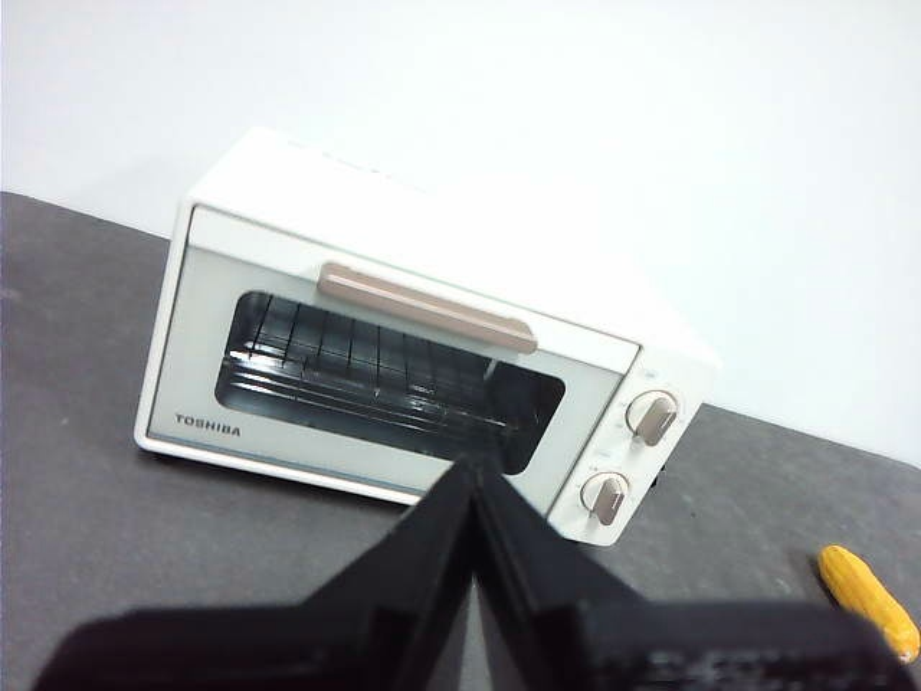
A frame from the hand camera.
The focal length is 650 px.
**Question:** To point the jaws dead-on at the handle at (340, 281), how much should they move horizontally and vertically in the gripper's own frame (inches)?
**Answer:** Left by 3 inches; down by 1 inch

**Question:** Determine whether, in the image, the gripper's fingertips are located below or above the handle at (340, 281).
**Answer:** Below

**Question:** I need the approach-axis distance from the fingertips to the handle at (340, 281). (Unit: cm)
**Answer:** Approximately 25 centimeters

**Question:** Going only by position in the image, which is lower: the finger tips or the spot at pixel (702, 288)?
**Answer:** The finger tips

